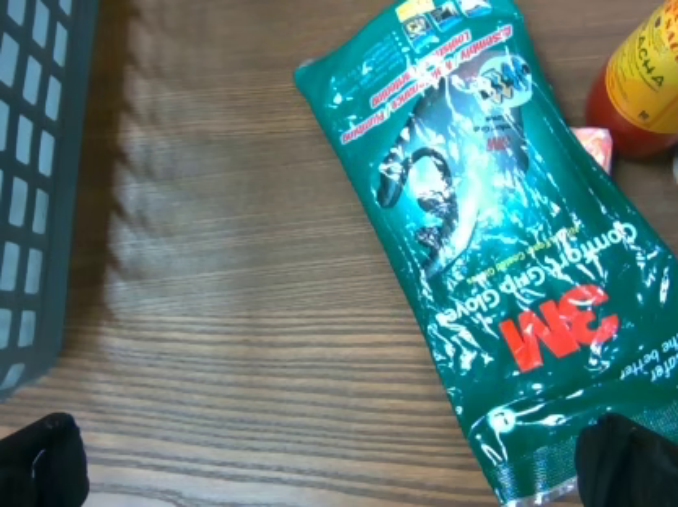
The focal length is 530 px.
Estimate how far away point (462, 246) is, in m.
0.30
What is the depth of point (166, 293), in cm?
35.0
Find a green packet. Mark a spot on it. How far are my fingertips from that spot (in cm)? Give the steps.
Where the fingertips would meet: at (334, 441), depth ≈ 9.5 cm
Green packet: at (571, 329), depth ≈ 27.2 cm
Ahead = object depth - fingertip depth = 27.2 - 9.5 = 17.7 cm
Right of the fingertips ≈ 12.1 cm
Down from the fingertips ≈ 0.5 cm
Total distance = √(ahead² + right² + down²) = √(17.7² + 12.1² + 0.5²) = 21.4 cm
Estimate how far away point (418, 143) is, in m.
0.31
